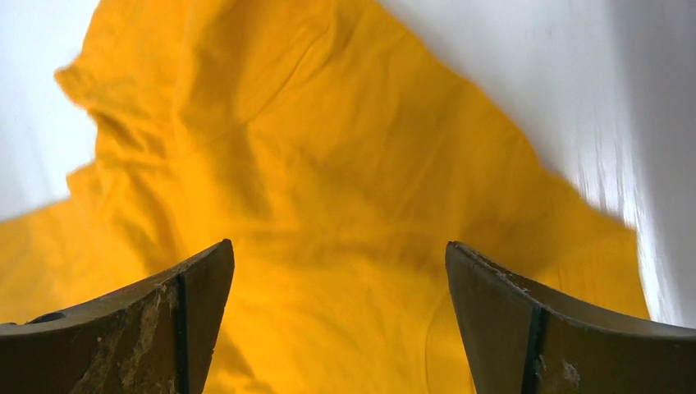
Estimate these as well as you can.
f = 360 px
> the depth at the point at <454, 209>?
[A] 6.2 in
[B] 9.5 in
A
> What's the 3D distance the point at <331, 160> to the point at <595, 332>?
[A] 3.7 in
[B] 5.2 in
[C] 2.6 in
B
> What is the distance between the camera and the point at <331, 160>?
[A] 12.5 in
[B] 3.8 in
[C] 6.9 in
[D] 2.1 in
C
> distance from camera to the point at <334, 89>?
[A] 6.7 in
[B] 3.4 in
A
